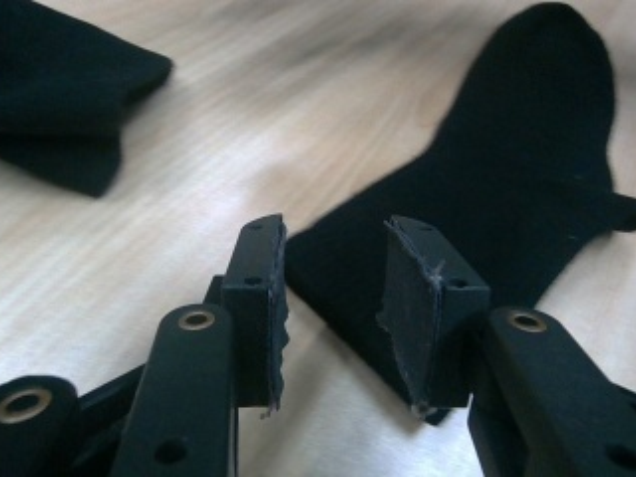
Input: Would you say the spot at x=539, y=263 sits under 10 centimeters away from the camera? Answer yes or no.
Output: no
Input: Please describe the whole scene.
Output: A black two-jaw gripper reaches in from the bottom of the view over a pale, wood-grained surface. A dark piece of fabric that looks like a sock lies beneath and beyond the jaws, and part of another dark fabric item is visible at the upper left.
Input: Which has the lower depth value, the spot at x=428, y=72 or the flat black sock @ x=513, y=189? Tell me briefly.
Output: I'd say the flat black sock @ x=513, y=189.
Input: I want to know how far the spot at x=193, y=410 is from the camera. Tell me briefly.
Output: It's 5.3 centimeters away.
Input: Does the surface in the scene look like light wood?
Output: Yes, it does.
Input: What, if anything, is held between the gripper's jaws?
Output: Nothing; the jaws are open.
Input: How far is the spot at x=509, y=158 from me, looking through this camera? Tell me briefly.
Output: About 20.0 centimeters from the camera.
